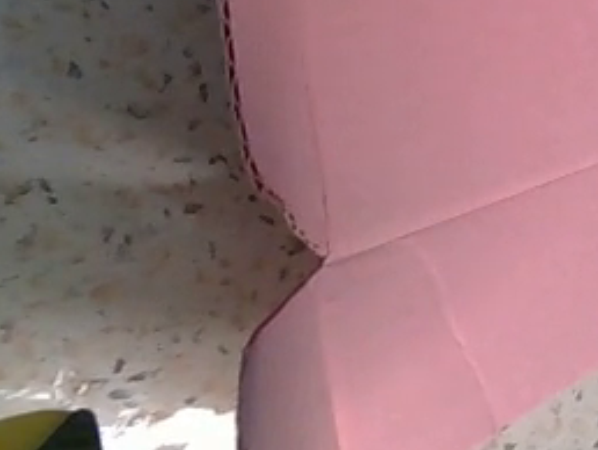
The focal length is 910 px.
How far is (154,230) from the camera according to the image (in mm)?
144

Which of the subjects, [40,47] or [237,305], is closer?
[40,47]

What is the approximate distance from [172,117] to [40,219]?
0.083ft

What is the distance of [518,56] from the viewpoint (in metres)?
0.164

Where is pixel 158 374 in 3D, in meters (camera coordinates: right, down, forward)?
(-0.022, 0.023, 0.148)

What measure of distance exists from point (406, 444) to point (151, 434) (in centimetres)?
4.1

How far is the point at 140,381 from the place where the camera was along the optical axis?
0.483ft

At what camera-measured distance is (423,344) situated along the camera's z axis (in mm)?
150

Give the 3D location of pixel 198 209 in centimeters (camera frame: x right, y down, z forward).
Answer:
(-1.6, -0.3, 14.7)

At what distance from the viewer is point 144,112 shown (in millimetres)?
141

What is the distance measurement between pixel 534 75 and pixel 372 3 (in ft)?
0.127

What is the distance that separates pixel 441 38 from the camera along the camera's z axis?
15.4 cm

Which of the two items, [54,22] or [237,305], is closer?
[54,22]

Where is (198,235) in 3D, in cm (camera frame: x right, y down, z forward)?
(-1.6, 0.1, 14.8)

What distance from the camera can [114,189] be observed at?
0.460ft

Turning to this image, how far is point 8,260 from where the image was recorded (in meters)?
0.134

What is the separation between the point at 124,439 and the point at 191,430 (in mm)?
11

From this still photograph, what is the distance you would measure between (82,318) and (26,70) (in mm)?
38

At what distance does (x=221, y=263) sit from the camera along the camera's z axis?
15.1 centimetres
